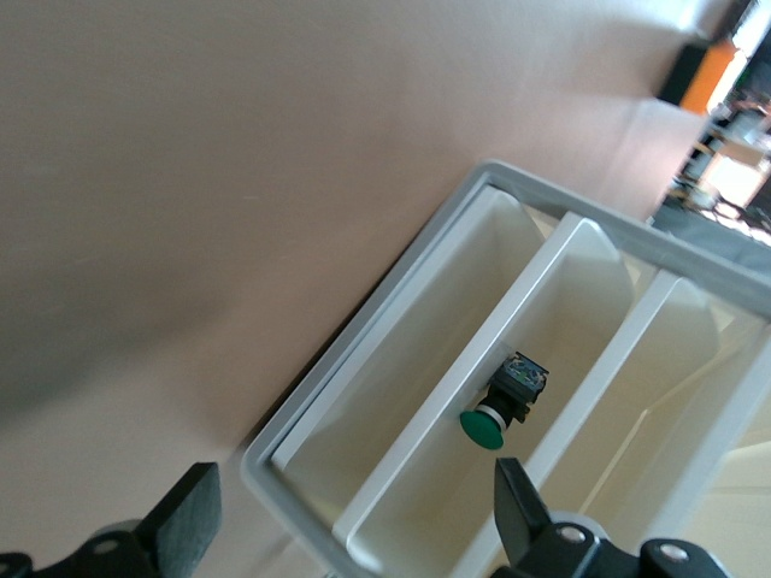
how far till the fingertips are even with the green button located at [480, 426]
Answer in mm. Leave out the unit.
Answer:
173
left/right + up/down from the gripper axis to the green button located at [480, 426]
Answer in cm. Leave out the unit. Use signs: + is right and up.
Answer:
(7.6, -5.0)
